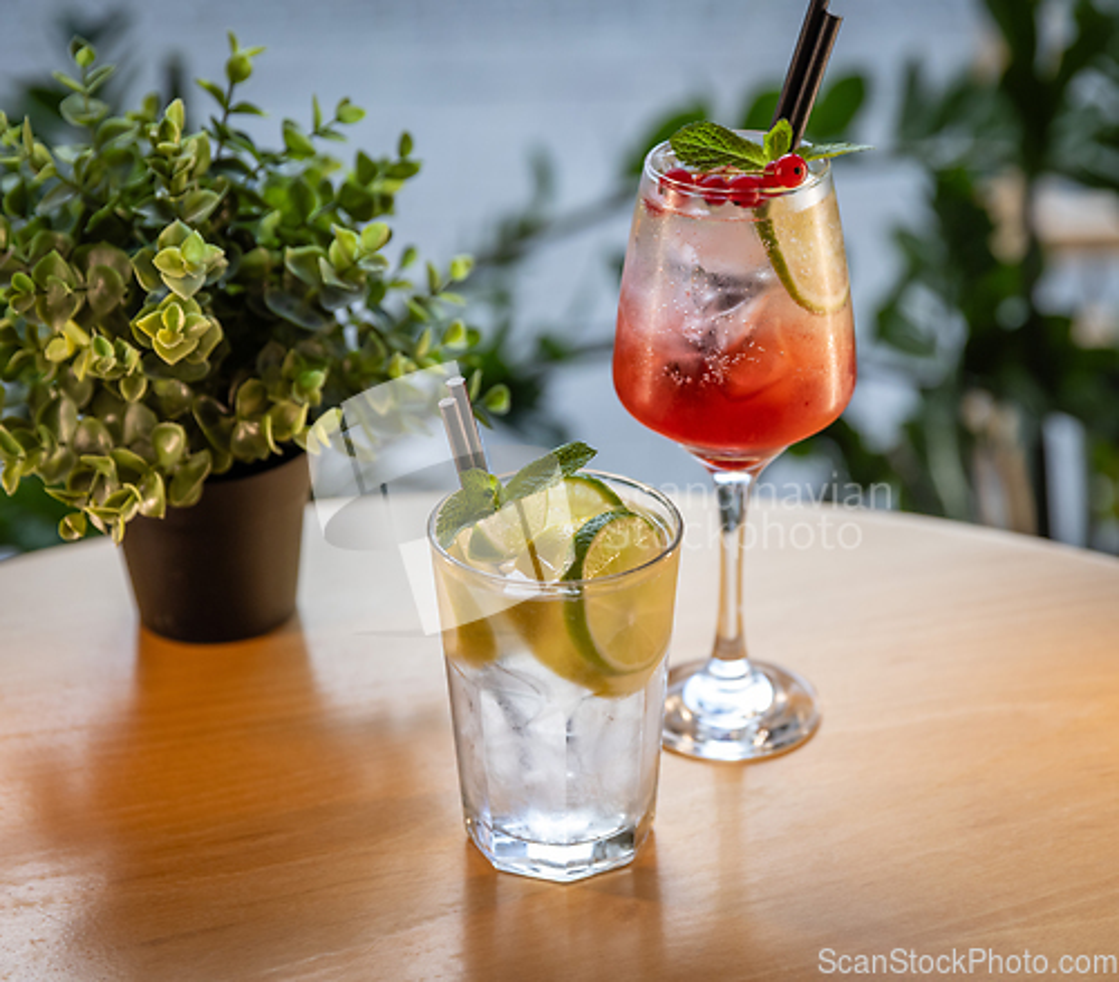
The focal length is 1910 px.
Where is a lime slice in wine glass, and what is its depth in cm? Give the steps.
Pixel: (806, 253)
Endpoints: (779, 200), (833, 312)
Size in the image = sqrt((833 - 779)^2 + (312 - 200)^2) = 124 px
Physical size: about 4.4 cm
Distance = focal length * physical size / size in the image = 1910 * 4.4 / 124 = 67.8 cm
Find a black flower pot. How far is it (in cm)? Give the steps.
Pixel: (222, 558)
Endpoints: (144, 625), (309, 482)
Size in the image = sqrt((309 - 144)^2 + (625 - 482)^2) = 218 px
Physical size: about 8.7 cm
Distance = focal length * physical size / size in the image = 1910 * 8.7 / 218 = 76.2 cm
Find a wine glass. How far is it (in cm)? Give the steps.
Pixel: (735, 397)
Endpoints: (739, 759), (744, 133)
Size in the image = sqrt((744 - 739)^2 + (759 - 133)^2) = 626 px
Physical size: about 22.6 cm
Distance = focal length * physical size / size in the image = 1910 * 22.6 / 626 = 69.0 cm
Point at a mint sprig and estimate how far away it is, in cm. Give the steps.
Pixel: (746, 150)
Endpoints: (672, 146), (869, 148)
Size in the image = sqrt((869 - 672)^2 + (148 - 146)^2) = 197 px
Physical size: about 6.9 cm
Distance = focal length * physical size / size in the image = 1910 * 6.9 / 197 = 66.9 cm
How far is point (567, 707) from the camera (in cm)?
62.4
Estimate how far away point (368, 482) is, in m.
0.715
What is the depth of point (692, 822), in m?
0.672
